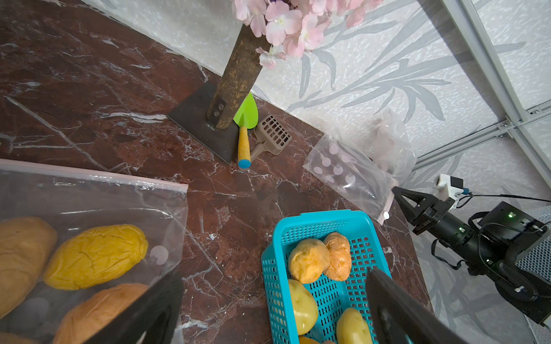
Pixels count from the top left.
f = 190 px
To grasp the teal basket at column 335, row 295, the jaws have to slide right.
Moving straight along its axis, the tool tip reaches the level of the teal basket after 7.7 in.
